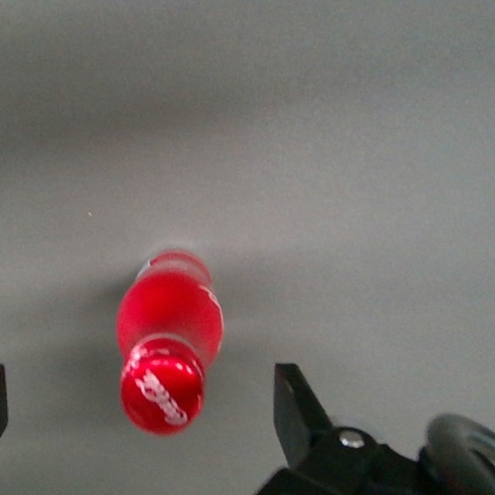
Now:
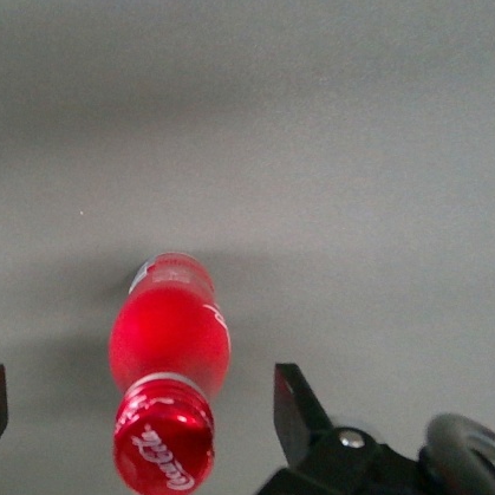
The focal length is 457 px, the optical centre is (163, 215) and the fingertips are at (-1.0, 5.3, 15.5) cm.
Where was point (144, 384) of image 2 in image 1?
[146, 342]
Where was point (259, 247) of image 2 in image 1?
[253, 243]
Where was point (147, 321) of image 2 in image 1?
[149, 297]
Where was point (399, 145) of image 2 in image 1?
[381, 147]
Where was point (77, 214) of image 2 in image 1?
[85, 215]
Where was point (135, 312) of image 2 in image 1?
[139, 292]
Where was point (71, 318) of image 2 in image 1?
[77, 323]
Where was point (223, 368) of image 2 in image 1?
[217, 339]
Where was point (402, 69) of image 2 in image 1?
[380, 76]
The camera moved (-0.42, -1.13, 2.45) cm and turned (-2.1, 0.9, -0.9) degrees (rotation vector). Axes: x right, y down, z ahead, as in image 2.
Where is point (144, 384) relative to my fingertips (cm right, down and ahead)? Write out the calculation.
Match in image 1: (146, 342)
Lens distortion: small
Corrected for the turn = (146, 342) rotated by (2.1, -0.9, 0.9) degrees = (137, 324)
Disparity in y = 324 - 384 = -60 px
Pixels from centre = 324 - 215 = 109 px
Depth = (focal length * move down - pixels from centre * move ahead) / disparity = (457 * (-1.13) - 109 * 2.45) / (-60) = (-516.41 - 267.05) / (-60) = -783.46 / (-60) = 13.1 cm
Right of the camera = (x - centre x) * depth / focal length = (144 - 163) * 13.1 / 457 = -0.5 cm
Down from the camera = (y - centre y) * depth / focal length = (384 - 215) * 13.1 / 457 = 4.8 cm
Offset = (right, down, depth) - fingertips = (-0.5, 4.8, 13.1) - (-1.0, 5.3, 15.5) = (0.5, -0.5, -2.4) cm
Between the fingers? yes
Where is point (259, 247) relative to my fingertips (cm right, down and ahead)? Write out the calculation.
Match in image 1: (253, 243)
Lens distortion: small
Corrected for the turn = (253, 243) rotated by (2.1, -0.9, 0.9) degrees = (245, 228)
Disparity in y = 228 - 247 = -19 px
Pixels from centre = 228 - 215 = 13 px
Depth = (focal length * move down - pixels from centre * move ahead) / disparity = (457 * (-1.13) - 13 * 2.45) / (-19) = (-516.41 - 31.85) / (-19) = -548.26 / (-19) = 28.9 cm
Right of the camera = (x - centre x) * depth / focal length = (259 - 163) * 28.9 / 457 = 6.1 cm
Down from the camera = (y - centre y) * depth / focal length = (247 - 215) * 28.9 / 457 = 2.0 cm
Offset = (right, down, depth) - fingertips = (6.1, 2.0, 28.9) - (-1.0, 5.3, 15.5) = (7.1, -3.3, 13.4) cm
Between the fingers? no
